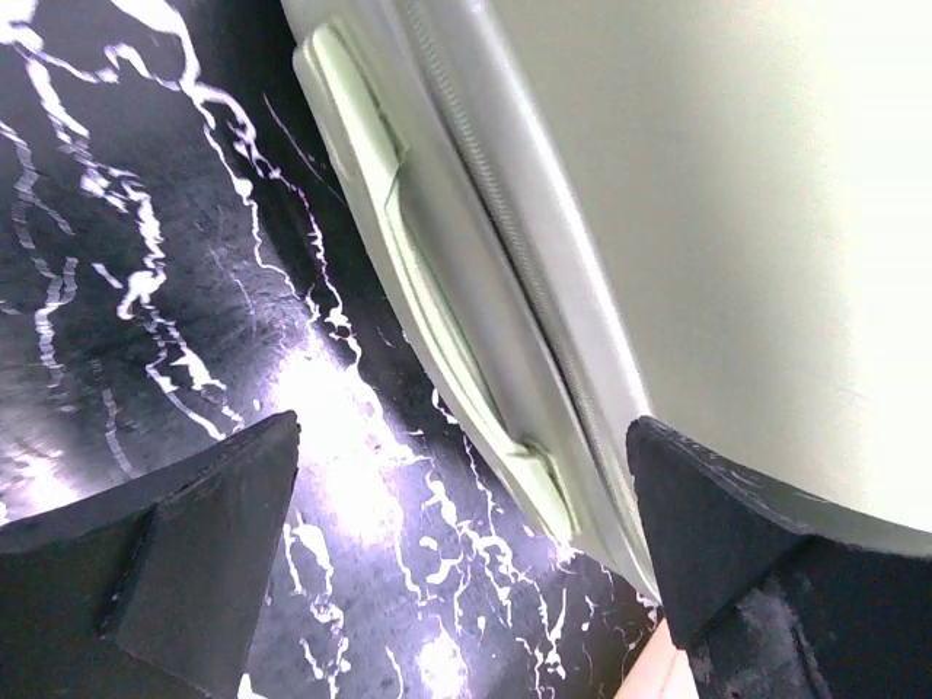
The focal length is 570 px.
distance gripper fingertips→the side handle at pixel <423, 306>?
68 mm
